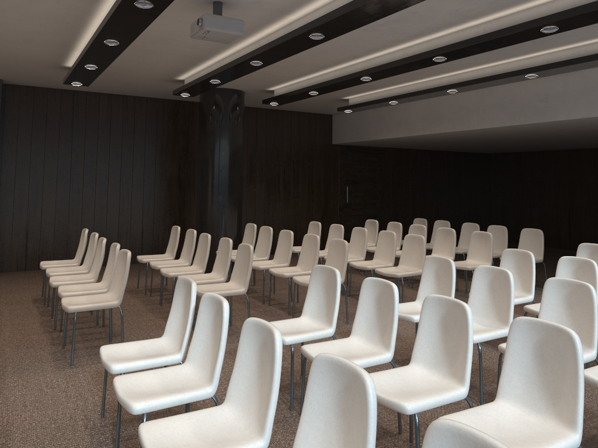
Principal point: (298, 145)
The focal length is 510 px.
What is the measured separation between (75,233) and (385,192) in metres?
7.10

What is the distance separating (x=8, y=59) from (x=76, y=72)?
116 cm

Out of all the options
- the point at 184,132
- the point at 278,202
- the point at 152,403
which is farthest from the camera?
the point at 278,202

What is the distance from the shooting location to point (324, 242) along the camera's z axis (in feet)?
38.4

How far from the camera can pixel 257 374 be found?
2.38 m

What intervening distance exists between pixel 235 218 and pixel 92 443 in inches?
227

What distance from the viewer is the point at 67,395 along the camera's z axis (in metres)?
3.67

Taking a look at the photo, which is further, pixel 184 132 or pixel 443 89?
pixel 184 132

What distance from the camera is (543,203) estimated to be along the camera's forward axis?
43.2ft

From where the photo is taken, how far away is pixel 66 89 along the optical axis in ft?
29.9

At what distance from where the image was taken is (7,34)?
5.69 m

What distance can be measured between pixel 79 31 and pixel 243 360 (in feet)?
14.4

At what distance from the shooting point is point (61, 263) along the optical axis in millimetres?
6668

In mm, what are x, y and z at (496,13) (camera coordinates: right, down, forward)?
(1842, -1234, 4784)

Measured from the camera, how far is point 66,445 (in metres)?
2.98

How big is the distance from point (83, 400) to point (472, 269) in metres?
4.93

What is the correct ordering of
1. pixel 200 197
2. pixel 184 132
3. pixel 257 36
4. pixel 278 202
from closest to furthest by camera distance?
pixel 257 36 < pixel 200 197 < pixel 184 132 < pixel 278 202

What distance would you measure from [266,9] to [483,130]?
5.17 metres

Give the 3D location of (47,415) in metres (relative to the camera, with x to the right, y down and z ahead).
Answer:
(-1.65, 1.78, 3.36)

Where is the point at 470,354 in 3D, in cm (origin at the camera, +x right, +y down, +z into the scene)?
(92, 112, 273)

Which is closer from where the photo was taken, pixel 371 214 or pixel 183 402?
pixel 183 402

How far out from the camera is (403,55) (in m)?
6.07
